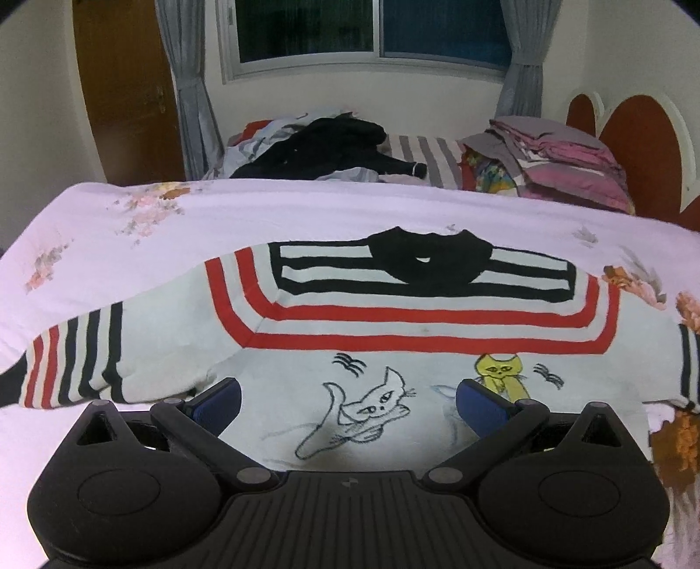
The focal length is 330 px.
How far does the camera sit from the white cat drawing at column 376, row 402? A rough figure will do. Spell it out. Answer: Two hundred fifty-seven millimetres.
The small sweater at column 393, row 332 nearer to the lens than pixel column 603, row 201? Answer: Yes.
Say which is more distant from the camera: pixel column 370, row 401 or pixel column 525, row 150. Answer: Pixel column 525, row 150.
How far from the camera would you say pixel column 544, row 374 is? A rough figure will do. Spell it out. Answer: Two hundred sixty millimetres.
